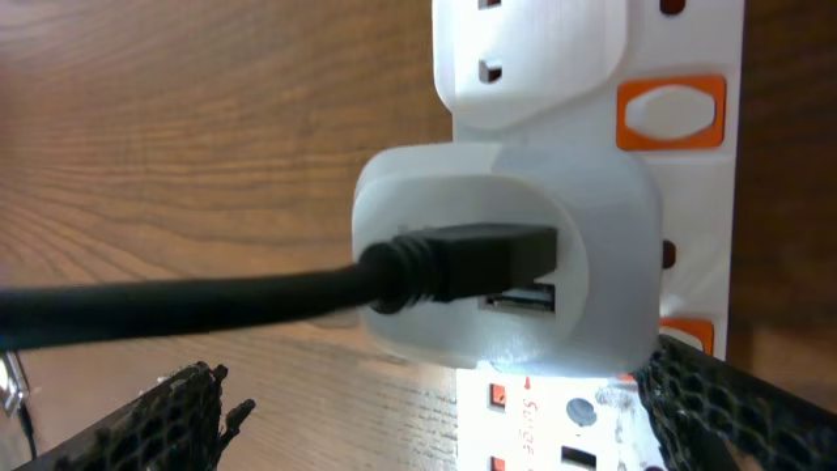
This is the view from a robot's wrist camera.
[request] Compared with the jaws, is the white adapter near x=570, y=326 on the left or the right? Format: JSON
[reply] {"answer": "right"}
